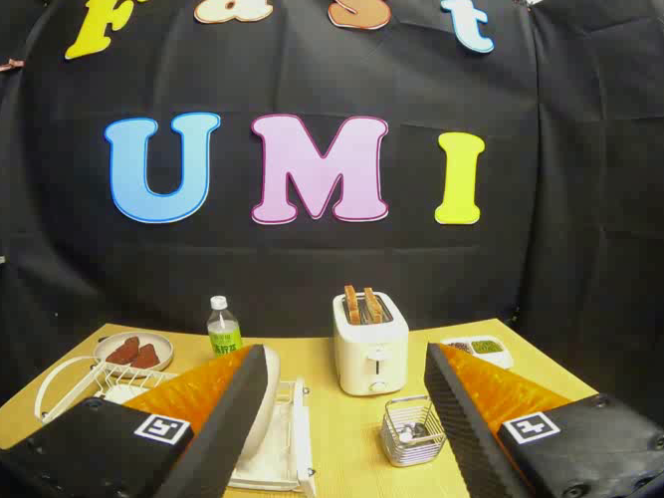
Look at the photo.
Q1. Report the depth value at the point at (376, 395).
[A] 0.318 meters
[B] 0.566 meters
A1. B

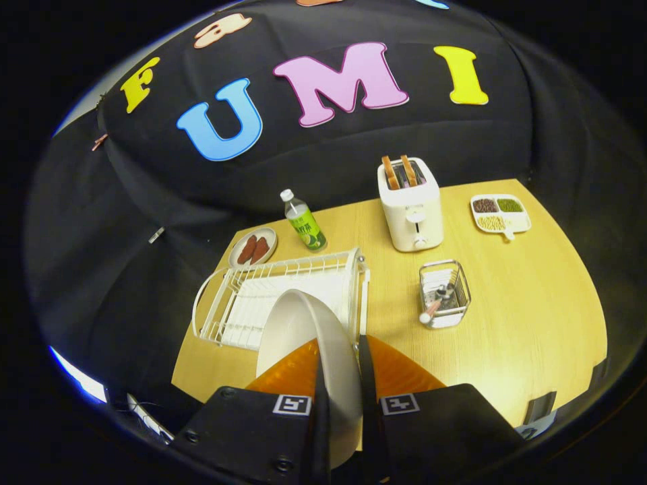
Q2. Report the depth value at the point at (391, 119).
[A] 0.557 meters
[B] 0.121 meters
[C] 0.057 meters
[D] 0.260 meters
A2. A

